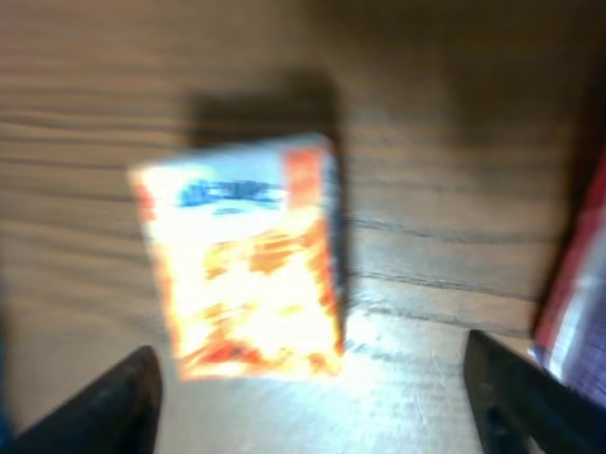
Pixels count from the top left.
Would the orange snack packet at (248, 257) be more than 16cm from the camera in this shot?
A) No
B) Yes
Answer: A
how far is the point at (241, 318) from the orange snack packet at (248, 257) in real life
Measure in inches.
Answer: 0.8in
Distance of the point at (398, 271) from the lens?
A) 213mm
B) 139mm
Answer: B
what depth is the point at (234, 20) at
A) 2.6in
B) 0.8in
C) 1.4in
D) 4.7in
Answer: D
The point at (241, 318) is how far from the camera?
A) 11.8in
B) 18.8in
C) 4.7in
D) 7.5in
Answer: C
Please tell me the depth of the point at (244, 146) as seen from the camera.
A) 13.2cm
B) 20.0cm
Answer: A
